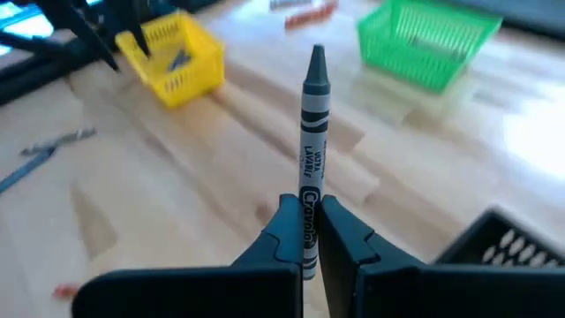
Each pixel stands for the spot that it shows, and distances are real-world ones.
A straight line from the spot at pixel (x=267, y=177) to the spot at pixel (x=461, y=84) would be twenty-nine centimetres long.
Subtracting the depth of the spot at pixel (x=376, y=246) from that of the spot at pixel (x=270, y=78) gives thirty-six centimetres.
Looking through the camera, the spot at pixel (x=448, y=261) is about twenty centimetres away.
The direct distance between the spot at pixel (x=448, y=261) and the spot at pixel (x=329, y=215) works out to seventeen centimetres.
In this image, the spot at pixel (x=461, y=84) is behind the spot at pixel (x=265, y=174) by roughly six centimetres.
The camera sees the spot at pixel (x=267, y=177) at a depth of thirty-one centimetres.
